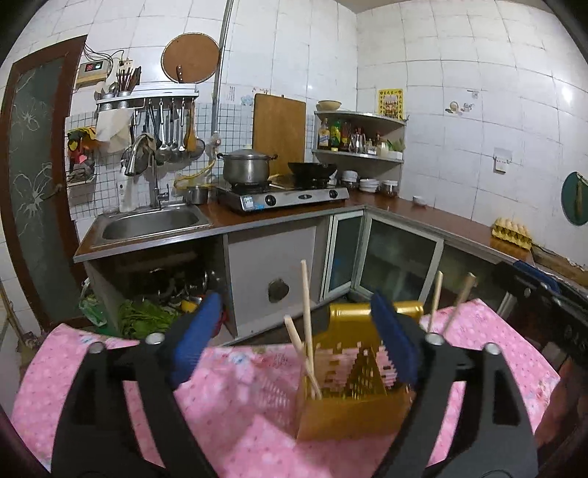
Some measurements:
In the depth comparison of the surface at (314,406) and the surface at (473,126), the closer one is the surface at (314,406).
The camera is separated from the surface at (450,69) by 105.5 cm.
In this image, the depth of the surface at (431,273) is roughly 107.1 cm.
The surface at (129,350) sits 6.2 cm from the camera.
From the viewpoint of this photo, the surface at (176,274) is 117.4 cm away.
